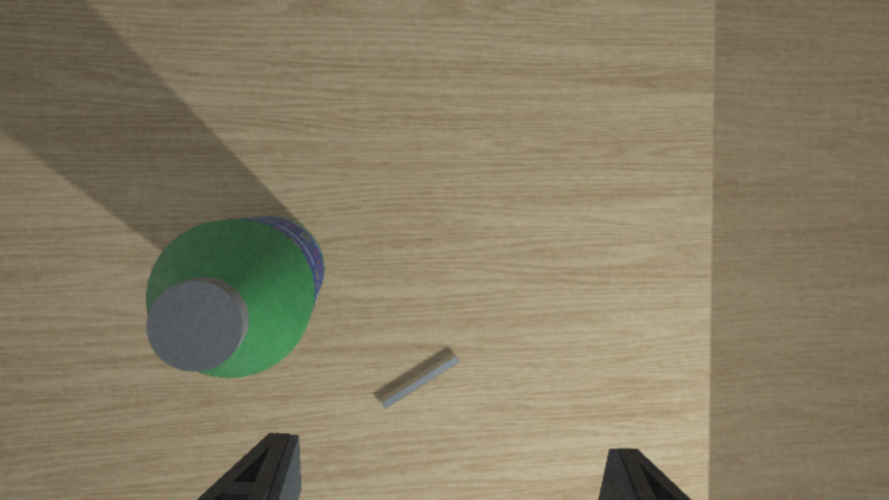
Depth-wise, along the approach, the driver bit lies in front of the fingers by 0.22 m.
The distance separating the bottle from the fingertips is 0.10 m.
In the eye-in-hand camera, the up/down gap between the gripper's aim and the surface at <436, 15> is 0.09 m up.
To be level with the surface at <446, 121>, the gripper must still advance 0.29 m.
